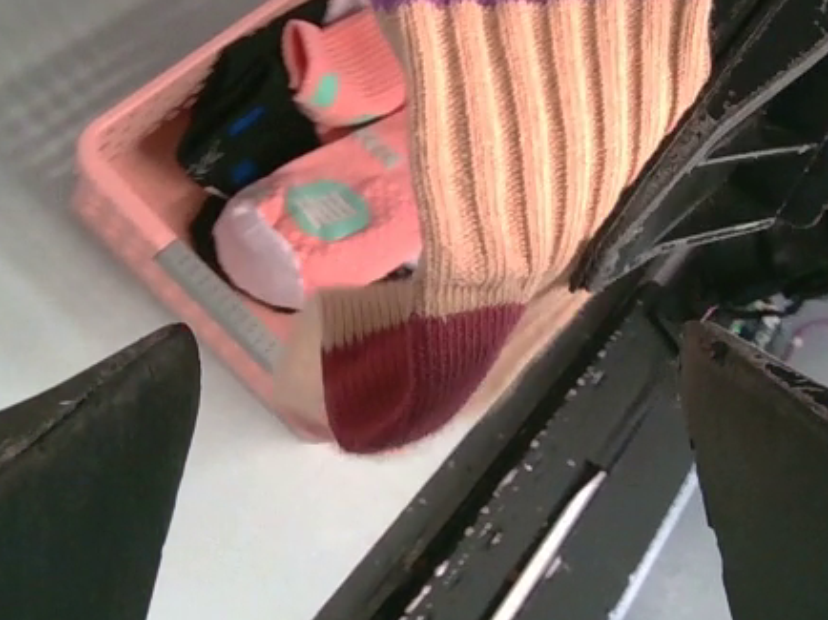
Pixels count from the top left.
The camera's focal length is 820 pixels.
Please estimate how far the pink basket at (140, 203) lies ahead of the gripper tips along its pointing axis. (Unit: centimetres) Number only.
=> 17.4
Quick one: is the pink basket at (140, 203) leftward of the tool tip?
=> yes
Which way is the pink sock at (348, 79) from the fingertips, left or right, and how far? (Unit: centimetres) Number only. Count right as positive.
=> -5.6
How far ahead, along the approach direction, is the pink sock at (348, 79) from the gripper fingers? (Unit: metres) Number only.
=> 0.309
